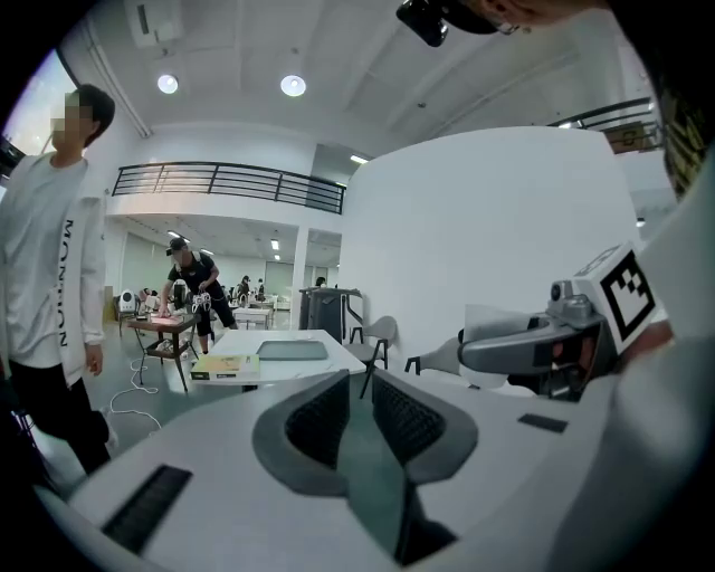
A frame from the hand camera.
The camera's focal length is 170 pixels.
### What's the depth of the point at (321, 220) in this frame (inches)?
138.8

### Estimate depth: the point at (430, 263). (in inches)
59.8

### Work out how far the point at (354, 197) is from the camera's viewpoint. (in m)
3.250

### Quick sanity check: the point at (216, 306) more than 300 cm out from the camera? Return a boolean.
False

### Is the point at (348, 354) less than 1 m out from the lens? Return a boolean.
True

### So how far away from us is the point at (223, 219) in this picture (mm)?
2940

